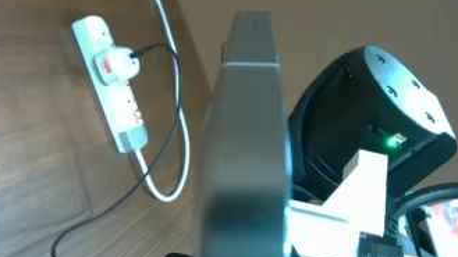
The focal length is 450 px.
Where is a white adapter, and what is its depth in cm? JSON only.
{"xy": [112, 65], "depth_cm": 61.5}
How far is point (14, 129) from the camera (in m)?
0.49
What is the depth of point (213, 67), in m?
1.02
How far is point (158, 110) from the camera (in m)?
0.78
